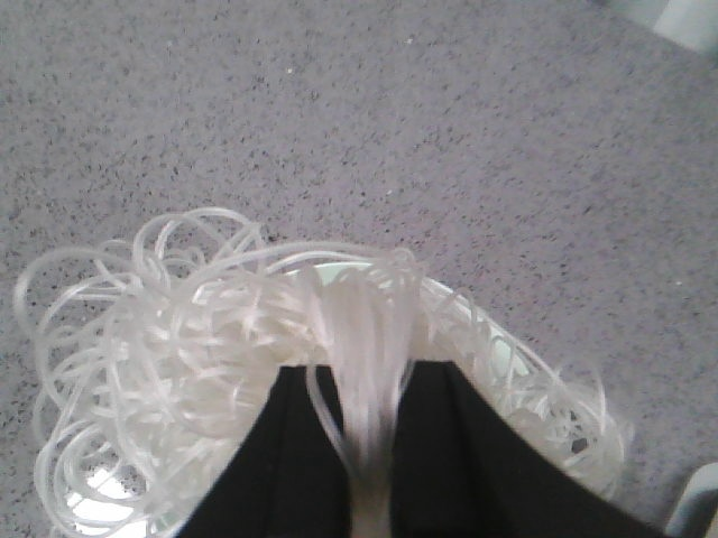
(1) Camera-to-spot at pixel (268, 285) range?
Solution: Approx. 15.0 cm
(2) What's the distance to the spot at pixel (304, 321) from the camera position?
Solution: Approx. 14.3 cm
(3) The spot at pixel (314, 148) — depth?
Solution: Approx. 37.0 cm
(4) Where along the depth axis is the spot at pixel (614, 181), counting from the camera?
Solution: Approx. 36.3 cm
